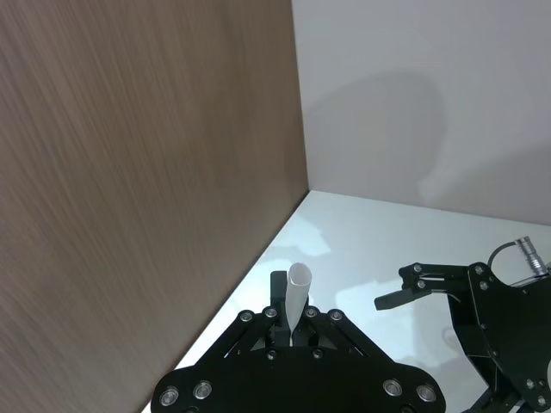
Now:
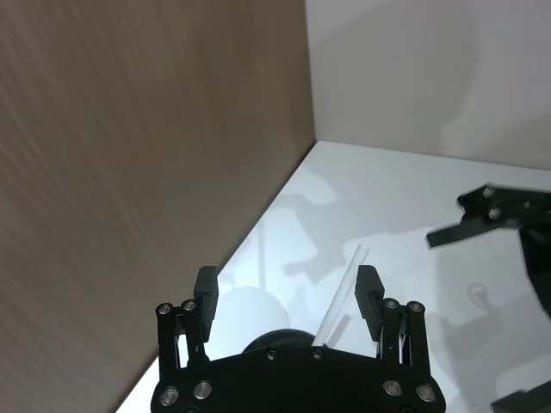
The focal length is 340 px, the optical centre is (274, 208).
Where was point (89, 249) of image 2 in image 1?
[107, 290]
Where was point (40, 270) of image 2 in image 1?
[67, 309]
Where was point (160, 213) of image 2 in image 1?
[167, 259]
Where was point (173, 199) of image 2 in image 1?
[179, 246]
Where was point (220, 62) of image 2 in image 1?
[224, 129]
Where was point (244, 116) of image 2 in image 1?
[243, 173]
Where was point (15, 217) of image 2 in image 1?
[53, 264]
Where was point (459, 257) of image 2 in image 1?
[434, 302]
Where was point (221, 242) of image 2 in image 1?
[219, 284]
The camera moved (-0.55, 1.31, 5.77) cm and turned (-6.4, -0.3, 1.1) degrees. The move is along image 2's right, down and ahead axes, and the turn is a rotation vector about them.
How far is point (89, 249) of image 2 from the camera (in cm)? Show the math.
Match in image 1: (107, 290)
Lens distortion: small
With the camera's turn undone = (107, 290) rotated by (6.4, 0.3, -1.1) degrees = (114, 254)
Shift in x = 114 - 89 = 25 px
Pixels from centre = 114 - 274 = -160 px
Depth = (focal length · move right - pixels from centre · move ahead) / shift = (340 · (-0.55) - (-160) · 5.77) / 25 = (-187 - (-923.2)) / 25 = 736.2 / 25 = 29.4 cm
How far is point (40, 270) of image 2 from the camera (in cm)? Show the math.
Match in image 1: (67, 309)
Lens distortion: small
With the camera's turn undone = (67, 309) rotated by (6.4, 0.3, -1.1) degrees = (76, 272)
Shift in x = 76 - 40 = 36 px
Pixels from centre = 76 - 274 = -198 px
Depth = (focal length · move right - pixels from centre · move ahead) / shift = (340 · (-0.55) - (-198) · 5.77) / 36 = (-187 - (-1142.46)) / 36 = 955.46 / 36 = 26.5 cm
